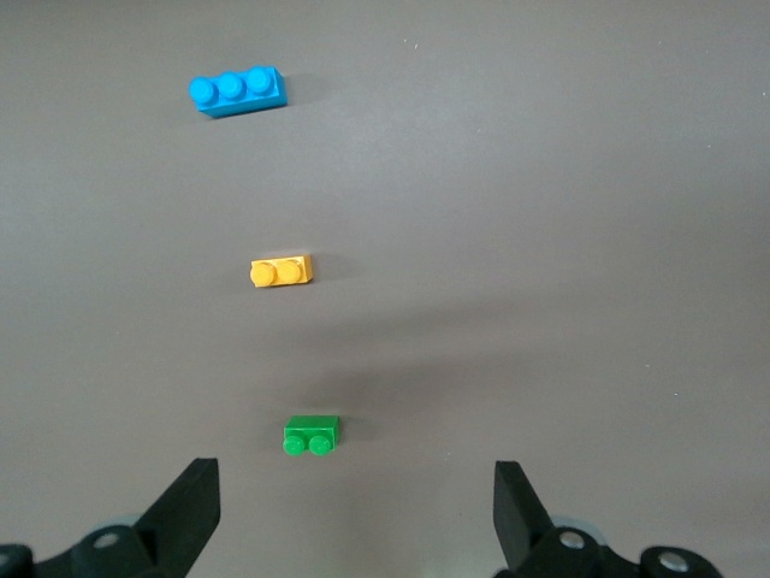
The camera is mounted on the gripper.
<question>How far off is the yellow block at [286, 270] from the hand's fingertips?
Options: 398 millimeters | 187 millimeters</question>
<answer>398 millimeters</answer>
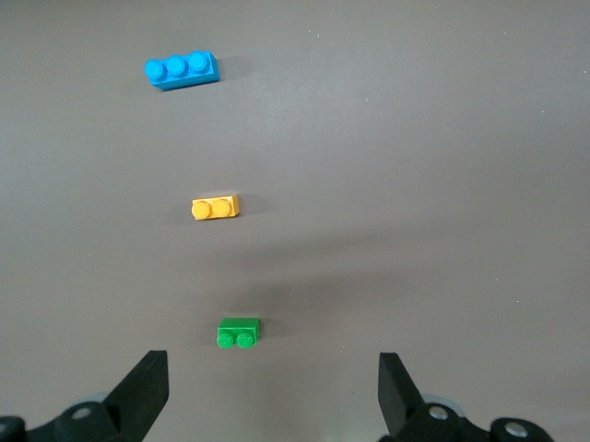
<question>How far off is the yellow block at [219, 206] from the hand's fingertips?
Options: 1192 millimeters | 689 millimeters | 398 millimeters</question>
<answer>398 millimeters</answer>
